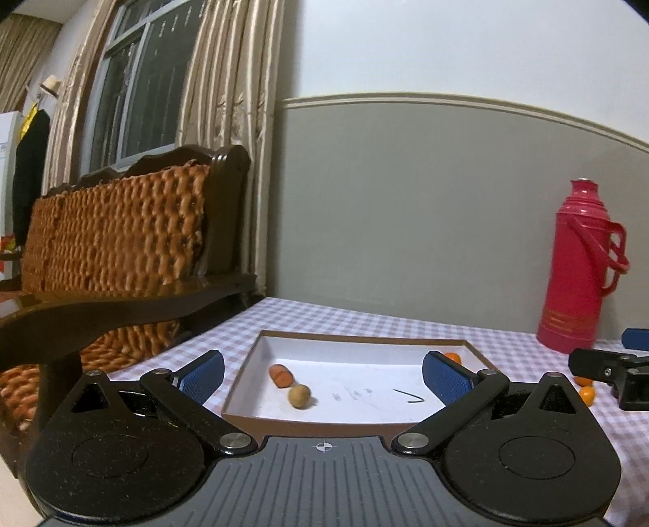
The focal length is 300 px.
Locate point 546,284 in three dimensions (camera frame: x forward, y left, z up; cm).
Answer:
(60.2, -54.8, -1.4)

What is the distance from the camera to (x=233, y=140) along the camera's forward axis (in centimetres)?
75.6

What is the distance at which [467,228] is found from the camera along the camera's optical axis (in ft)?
2.153

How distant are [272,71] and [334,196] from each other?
1.355 ft

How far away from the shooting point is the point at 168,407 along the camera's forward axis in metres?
0.071

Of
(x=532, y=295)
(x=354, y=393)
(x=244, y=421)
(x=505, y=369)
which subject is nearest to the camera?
(x=244, y=421)

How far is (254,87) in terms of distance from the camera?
71.1 cm

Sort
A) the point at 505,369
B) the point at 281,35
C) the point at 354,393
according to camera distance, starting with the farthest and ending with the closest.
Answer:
the point at 281,35
the point at 505,369
the point at 354,393

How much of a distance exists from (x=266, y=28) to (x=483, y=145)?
28.30 inches

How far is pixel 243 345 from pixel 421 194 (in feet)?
1.709

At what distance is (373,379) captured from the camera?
0.409m

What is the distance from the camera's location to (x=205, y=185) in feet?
2.208

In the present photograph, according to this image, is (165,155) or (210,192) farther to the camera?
(165,155)

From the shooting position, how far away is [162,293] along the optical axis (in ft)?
1.638

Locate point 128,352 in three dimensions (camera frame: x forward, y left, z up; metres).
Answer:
(0.695, 0.542, -0.205)

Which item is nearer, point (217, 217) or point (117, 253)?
point (217, 217)

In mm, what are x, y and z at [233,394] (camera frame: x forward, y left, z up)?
(287, 93, -119)

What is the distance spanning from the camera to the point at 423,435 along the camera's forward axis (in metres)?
0.062

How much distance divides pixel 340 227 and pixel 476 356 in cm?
47.2

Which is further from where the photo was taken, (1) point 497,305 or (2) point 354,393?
(1) point 497,305

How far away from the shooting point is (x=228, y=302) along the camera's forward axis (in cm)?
70.8

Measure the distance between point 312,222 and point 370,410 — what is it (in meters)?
0.551

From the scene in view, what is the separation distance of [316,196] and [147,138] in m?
1.034
